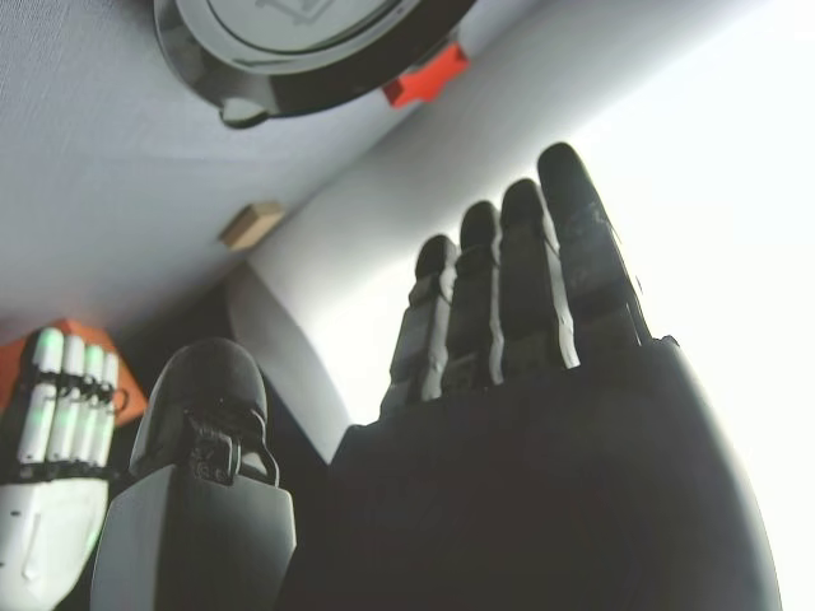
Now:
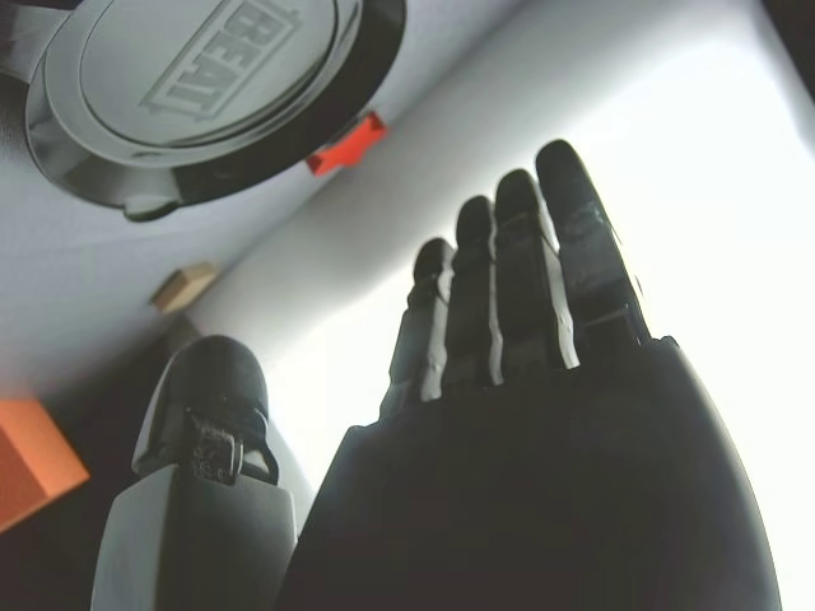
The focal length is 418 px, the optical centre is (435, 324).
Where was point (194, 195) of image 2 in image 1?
[286, 106]
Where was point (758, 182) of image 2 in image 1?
out of view
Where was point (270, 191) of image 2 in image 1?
[346, 124]
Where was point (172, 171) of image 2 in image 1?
[269, 78]
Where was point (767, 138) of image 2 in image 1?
out of view
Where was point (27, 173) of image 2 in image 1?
[138, 62]
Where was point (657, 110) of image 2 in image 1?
[760, 49]
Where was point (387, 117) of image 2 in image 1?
[470, 48]
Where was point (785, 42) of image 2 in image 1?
out of view
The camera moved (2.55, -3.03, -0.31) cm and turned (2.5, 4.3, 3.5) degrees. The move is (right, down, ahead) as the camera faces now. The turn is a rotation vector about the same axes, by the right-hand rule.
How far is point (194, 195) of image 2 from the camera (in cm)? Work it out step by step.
Same point in image 1: (286, 106)
Lens distortion: small
Without the rotation = (286, 106) rotated by (-2.5, -4.3, -3.5) degrees = (240, 133)
Shift in y = 133 − 195 = -62 px
Pixels from centre = 133 − 324 = -191 px
Depth = (focal length × move down − pixels from centre × move ahead) / shift = (418 × (-3.03) − (-191) × (-0.31)) / (-62) = (-1266.54 − 59.21) / (-62) = -1325.75 / (-62) = 21.4 cm
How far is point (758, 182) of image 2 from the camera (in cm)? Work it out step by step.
Same point in image 1: out of view, so can't triangulate
Estimated depth ≈ 31.2 cm
